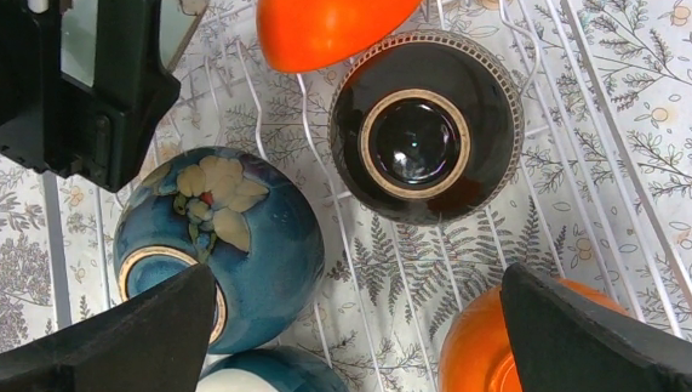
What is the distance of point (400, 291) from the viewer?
1.135 feet

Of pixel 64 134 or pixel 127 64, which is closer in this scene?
pixel 127 64

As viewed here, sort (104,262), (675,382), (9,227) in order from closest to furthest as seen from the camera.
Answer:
(675,382), (104,262), (9,227)

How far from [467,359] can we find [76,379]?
0.214 meters

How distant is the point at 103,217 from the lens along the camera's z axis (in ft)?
1.432

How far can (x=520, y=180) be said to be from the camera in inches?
13.27

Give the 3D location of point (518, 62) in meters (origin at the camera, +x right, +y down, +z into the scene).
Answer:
(0.117, -0.090, 0.355)

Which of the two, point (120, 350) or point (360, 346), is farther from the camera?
point (360, 346)

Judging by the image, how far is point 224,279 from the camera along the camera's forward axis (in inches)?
10.09

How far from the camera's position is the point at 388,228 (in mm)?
358

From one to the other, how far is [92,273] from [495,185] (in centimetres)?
33.1

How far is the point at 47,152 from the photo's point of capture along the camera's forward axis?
0.227m

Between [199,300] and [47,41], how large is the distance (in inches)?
4.86

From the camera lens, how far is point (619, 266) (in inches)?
12.01

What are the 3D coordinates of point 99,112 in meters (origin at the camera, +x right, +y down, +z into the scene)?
(-0.104, -0.035, 0.224)

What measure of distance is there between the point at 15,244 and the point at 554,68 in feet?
1.511

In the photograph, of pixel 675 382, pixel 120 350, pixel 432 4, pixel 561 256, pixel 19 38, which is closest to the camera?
pixel 675 382

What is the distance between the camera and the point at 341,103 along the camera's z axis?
0.280 m

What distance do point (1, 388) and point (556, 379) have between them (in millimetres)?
97

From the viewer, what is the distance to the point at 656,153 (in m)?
0.315

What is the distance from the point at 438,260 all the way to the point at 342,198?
8.1cm

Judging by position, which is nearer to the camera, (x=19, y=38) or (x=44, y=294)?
(x=19, y=38)

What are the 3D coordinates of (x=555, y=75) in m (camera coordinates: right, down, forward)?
(0.139, -0.079, 0.345)
